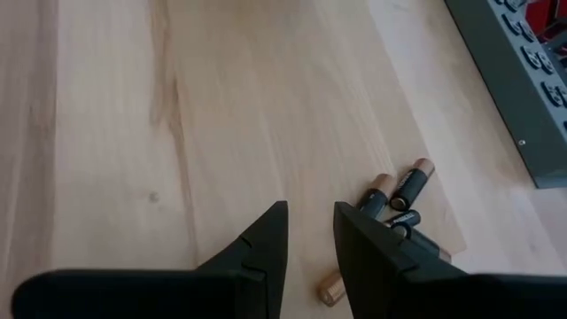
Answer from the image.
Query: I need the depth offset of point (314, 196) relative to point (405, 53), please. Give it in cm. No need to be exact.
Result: around -12 centimetres
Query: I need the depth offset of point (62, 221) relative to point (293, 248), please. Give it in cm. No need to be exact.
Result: around -4 centimetres
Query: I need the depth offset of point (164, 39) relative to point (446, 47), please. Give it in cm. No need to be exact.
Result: around -18 centimetres
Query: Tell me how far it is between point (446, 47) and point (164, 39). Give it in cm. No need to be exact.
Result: around 31 centimetres
